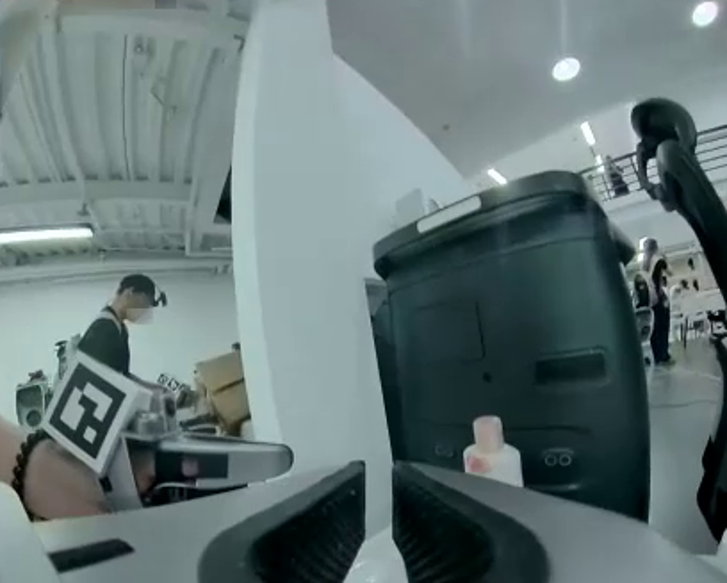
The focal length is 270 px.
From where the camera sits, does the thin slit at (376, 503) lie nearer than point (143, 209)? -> Yes
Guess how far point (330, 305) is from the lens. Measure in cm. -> The camera is 53.8 cm from point (330, 305).
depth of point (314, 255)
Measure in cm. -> 54.3 cm from the camera.
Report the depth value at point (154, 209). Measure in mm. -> Depth: 2574 mm.
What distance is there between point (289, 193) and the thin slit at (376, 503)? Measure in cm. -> Around 68.4 cm.
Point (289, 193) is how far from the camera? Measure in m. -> 0.543 m from the camera.
